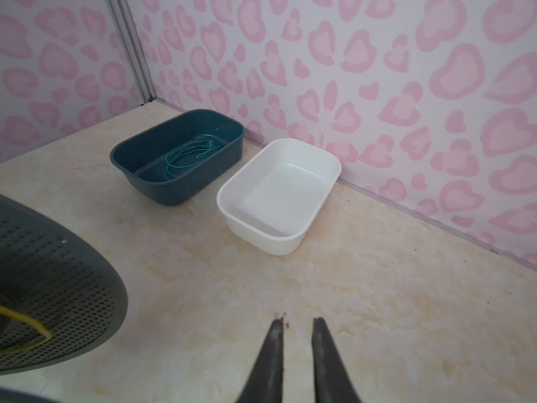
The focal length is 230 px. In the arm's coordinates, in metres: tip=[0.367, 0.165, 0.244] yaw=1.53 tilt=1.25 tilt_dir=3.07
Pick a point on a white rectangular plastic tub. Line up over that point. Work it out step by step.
White rectangular plastic tub: at (325, 195)
Going straight down, the gripper lands at: (278, 401)
Offset right in the picture ≈ 0.069 m
Offset up in the picture ≈ 0.257 m
Picture right, in the arm's axes = (cos(yaw), sin(yaw)) = (cos(1.53), sin(1.53)) = (0.041, 0.999)
Picture up, in the arm's axes = (-sin(yaw), cos(yaw)) = (-0.999, 0.041)
Move = offset right × picture right + offset up × picture up = 0.069 × (0.041, 0.999) + 0.257 × (-0.999, 0.041) = (-0.254, 0.079) m
New position = tip + move = (0.367, 0.165) + (-0.254, 0.079) = (0.113, 0.244) m
Length of the move = √((-0.254)² + 0.079²) = 0.266 m
Lined up before the move (within 0.02 m)? 0.266 ≥ 0.02, so no
